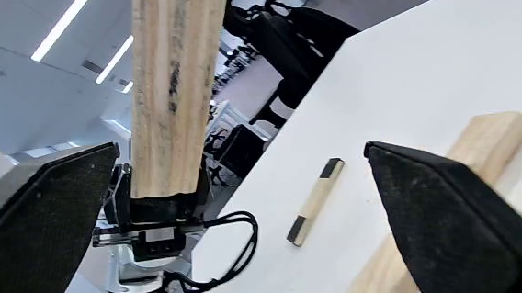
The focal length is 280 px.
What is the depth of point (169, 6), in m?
0.130
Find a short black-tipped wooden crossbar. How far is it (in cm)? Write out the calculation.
Position in the image: (314, 213)
Endpoints: (292, 244), (338, 158)
Span in the image = sqrt((338 - 292)^2 + (244 - 158)^2) = 98 px
Real span ≈ 13.9 cm
Distance from the camera = focal length * real span / span in the image = 280 * 13.9 / 98 = 39.7 cm
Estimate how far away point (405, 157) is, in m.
0.075
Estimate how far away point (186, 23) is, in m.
0.134
